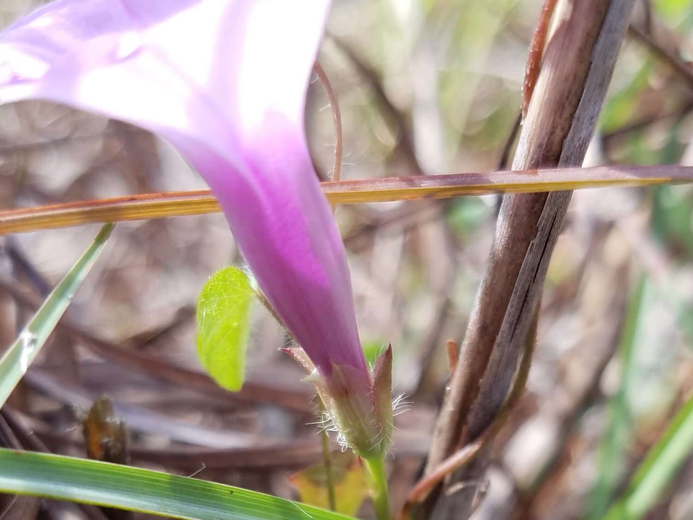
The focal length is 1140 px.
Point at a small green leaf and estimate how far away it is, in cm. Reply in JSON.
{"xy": [224, 326], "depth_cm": 9.6}
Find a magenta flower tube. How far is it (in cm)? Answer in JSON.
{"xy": [225, 99], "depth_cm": 7.7}
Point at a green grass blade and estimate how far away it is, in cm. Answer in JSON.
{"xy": [614, 424], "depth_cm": 13.1}
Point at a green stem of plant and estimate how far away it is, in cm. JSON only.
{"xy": [378, 486], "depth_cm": 9.5}
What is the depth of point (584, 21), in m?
0.082
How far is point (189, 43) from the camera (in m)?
0.075
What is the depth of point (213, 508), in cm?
8.8
